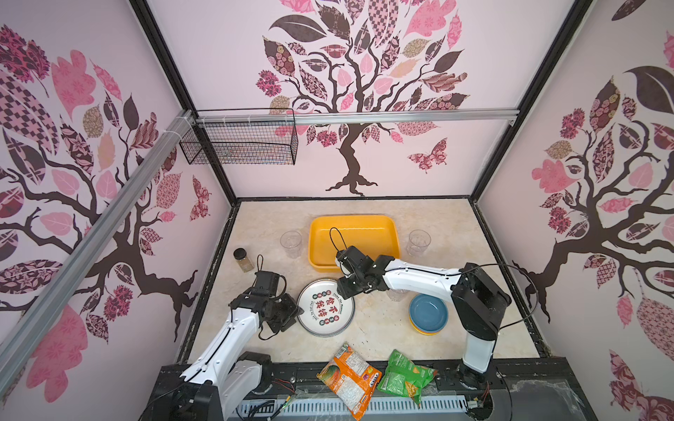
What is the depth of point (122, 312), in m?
0.658
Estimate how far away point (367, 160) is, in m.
1.135
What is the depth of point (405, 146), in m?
1.076
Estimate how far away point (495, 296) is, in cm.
50.8
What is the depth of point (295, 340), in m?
0.840
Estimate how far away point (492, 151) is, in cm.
109.0
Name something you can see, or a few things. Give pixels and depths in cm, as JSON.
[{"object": "yellow bowl under blue", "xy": [424, 333], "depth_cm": 79.1}, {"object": "clear cup near bowls", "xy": [396, 295], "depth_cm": 89.8}, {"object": "green snack bag", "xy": [402, 377], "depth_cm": 71.0}, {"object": "black-capped bottle", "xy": [245, 264], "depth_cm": 94.0}, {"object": "aluminium rail bar", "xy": [179, 127], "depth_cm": 82.5}, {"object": "orange snack bag", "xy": [351, 378], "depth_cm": 73.4}]
